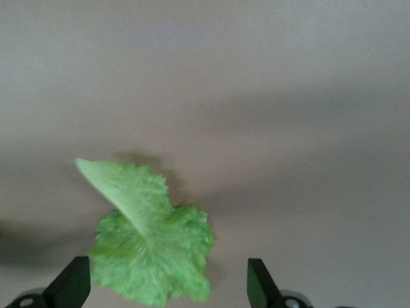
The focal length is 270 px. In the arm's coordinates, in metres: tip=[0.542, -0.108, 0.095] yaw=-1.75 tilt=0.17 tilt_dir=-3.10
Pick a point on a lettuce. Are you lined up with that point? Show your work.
Lettuce: pixel (148, 238)
Going straight down, the gripper lands at: (171, 210)
Offset right in the picture: about -0.021 m
Offset up in the picture: about -0.019 m
Picture right, in the arm's axes = (cos(yaw), sin(yaw)) = (cos(-1.75), sin(-1.75)) = (-0.178, -0.984)
Picture up, in the arm's axes = (-sin(yaw), cos(yaw)) = (0.984, -0.178)
Move = offset right * picture right + offset up * picture up = -0.021 * (-0.178, -0.984) + (-0.019) * (0.984, -0.178) = (-0.015, 0.024) m
Target = tip + move = (0.542, -0.108) + (-0.015, 0.024) = (0.527, -0.084) m
Length of the move = sqrt((-0.015)^2 + 0.024^2) = 0.028 m
Lined up (within 0.02 m)? 0.028 >= 0.02, so no
